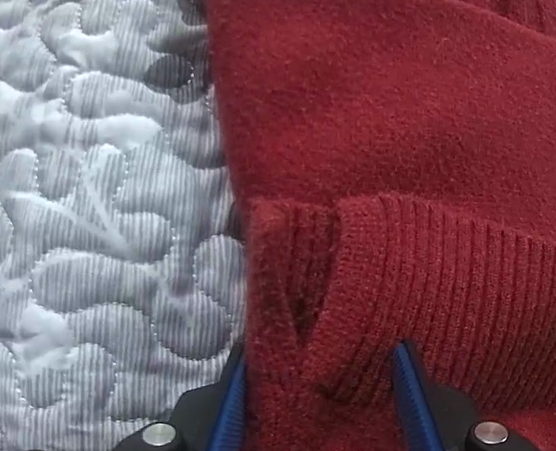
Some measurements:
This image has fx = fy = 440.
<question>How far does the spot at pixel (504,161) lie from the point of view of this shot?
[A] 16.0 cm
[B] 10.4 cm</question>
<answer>[A] 16.0 cm</answer>
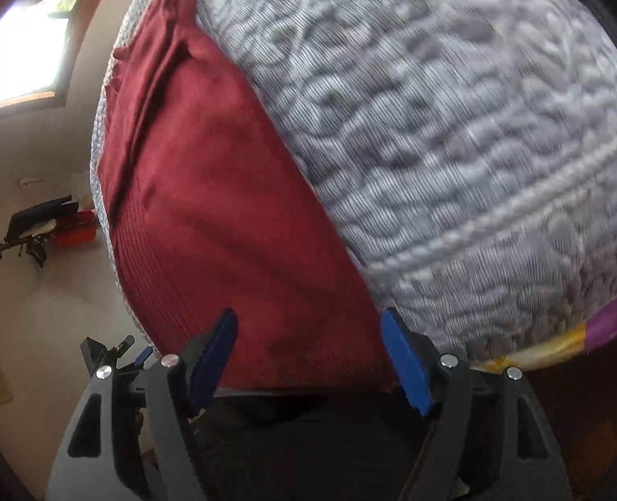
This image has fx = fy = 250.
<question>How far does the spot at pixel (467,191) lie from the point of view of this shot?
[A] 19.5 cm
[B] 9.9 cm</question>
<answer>[B] 9.9 cm</answer>
